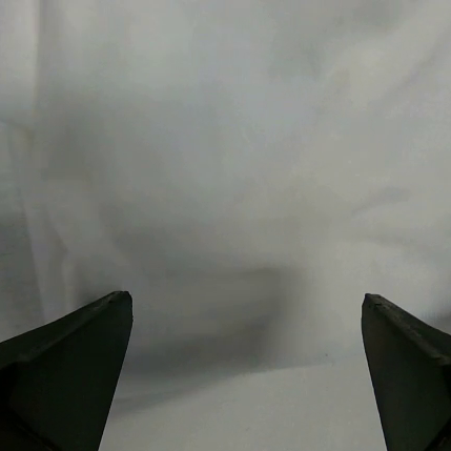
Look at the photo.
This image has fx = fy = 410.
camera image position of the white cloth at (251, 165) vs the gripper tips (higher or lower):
higher
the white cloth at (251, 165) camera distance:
18.6 cm
